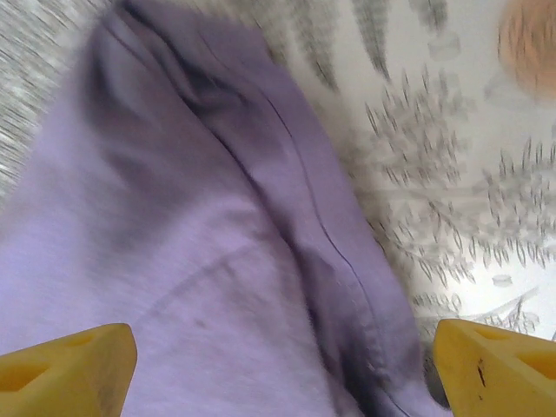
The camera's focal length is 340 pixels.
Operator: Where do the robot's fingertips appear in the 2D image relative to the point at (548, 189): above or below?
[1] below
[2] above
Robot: 1
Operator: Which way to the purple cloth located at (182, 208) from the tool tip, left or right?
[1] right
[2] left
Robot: 2
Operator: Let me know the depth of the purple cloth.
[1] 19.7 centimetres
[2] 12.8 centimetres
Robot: 2
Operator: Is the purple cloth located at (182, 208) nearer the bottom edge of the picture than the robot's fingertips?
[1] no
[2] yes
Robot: 1
